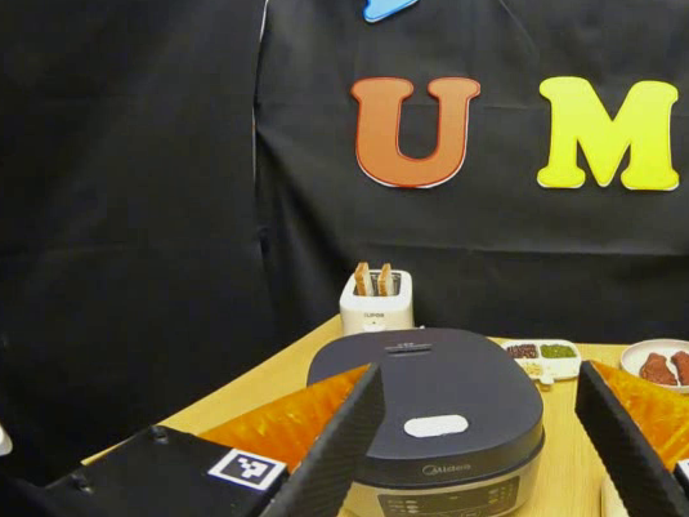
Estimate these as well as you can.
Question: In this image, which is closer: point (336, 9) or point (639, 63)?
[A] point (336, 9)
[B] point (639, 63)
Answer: [B] point (639, 63)

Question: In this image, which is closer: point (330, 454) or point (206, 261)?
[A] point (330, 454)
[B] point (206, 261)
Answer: [A] point (330, 454)

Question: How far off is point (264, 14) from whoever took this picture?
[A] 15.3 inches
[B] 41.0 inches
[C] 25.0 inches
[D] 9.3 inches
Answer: [B] 41.0 inches

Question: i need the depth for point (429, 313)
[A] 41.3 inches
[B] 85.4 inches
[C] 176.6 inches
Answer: [A] 41.3 inches

